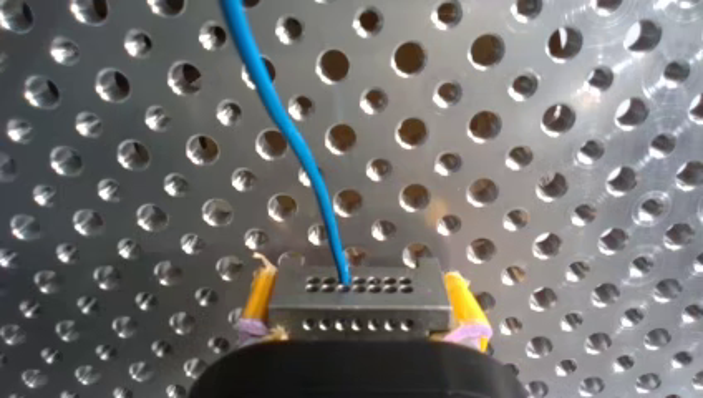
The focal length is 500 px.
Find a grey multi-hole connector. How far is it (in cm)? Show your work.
Position in the image: (392, 307)
Endpoints: (268, 307), (447, 298)
Size in the image = √((447 − 268)² + (307 − 298)²) = 179 px
Real size ≈ 4.0 cm
Depth = focal length × real size / size in the image = 500 × 4.0 / 179 = 11.2 cm
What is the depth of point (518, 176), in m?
0.15
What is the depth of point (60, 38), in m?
0.13
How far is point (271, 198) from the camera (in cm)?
15.0
